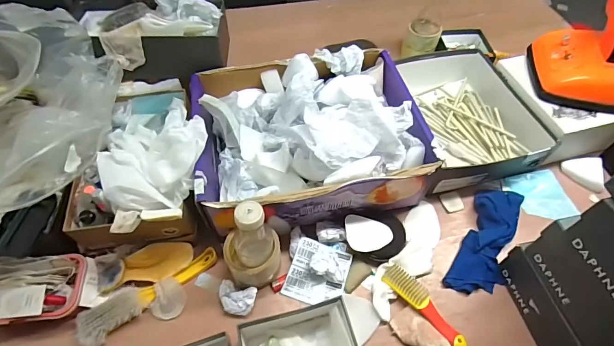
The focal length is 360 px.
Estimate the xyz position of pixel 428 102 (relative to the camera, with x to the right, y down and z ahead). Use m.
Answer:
(0.289, -0.168, 0.848)

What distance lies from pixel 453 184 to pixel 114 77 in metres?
0.654

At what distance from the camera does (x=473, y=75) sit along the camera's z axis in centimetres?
85.6

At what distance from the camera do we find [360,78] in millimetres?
722

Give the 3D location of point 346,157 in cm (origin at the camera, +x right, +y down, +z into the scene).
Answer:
(6.4, -2.5, 57.7)

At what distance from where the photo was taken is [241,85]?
2.393ft

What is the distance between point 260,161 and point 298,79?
0.577ft

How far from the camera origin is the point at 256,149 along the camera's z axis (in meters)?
0.697

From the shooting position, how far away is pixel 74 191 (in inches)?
22.78

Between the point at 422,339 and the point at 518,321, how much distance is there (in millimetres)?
177

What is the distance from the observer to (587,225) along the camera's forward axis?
0.414 meters

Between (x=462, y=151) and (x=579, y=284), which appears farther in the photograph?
(x=462, y=151)

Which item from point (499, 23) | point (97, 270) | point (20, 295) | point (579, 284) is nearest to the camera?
point (579, 284)

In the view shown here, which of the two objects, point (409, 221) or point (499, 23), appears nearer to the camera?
point (409, 221)

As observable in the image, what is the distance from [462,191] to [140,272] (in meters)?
0.625

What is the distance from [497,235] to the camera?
2.071 feet

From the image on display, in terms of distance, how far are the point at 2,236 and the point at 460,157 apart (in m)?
0.805

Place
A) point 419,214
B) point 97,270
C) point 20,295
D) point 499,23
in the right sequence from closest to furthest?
point 20,295 < point 97,270 < point 419,214 < point 499,23

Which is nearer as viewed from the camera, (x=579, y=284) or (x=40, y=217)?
(x=579, y=284)

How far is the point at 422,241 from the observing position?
65.3cm

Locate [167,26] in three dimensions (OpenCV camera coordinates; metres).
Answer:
(-0.273, -0.285, 0.699)

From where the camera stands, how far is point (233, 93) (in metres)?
0.719

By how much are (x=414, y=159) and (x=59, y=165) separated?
1.952 ft
